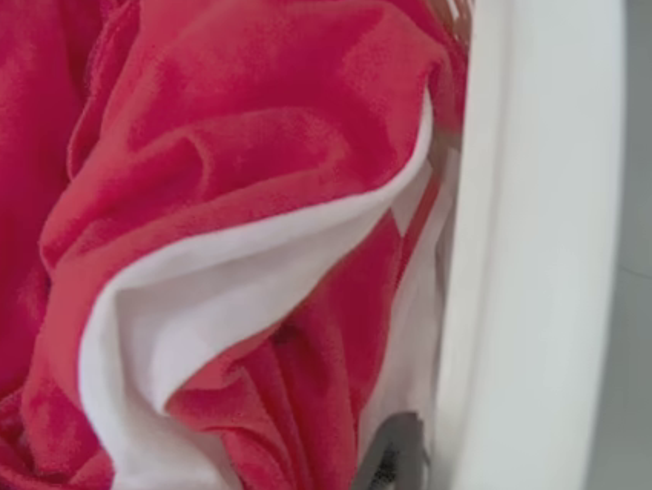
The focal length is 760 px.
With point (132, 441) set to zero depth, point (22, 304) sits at 41 mm.
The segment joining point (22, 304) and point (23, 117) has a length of 38 mm.
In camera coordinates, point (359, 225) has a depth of 113 mm.
